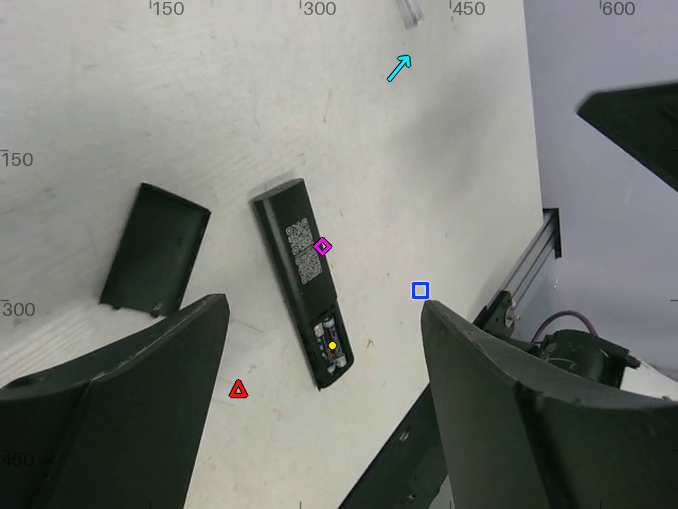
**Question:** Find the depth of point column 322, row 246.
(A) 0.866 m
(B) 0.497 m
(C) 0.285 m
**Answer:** (C) 0.285 m

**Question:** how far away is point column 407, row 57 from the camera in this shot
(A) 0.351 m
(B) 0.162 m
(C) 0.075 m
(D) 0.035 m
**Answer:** (A) 0.351 m

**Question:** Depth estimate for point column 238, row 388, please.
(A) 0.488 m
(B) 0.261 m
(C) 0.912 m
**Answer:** (B) 0.261 m

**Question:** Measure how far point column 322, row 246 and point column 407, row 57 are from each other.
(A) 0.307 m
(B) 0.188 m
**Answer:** (B) 0.188 m

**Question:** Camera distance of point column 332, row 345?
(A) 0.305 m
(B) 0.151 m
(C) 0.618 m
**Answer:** (A) 0.305 m

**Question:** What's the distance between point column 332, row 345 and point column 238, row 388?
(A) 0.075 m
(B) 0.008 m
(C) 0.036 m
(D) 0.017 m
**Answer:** (A) 0.075 m

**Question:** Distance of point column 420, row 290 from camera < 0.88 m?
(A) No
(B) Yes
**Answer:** (B) Yes

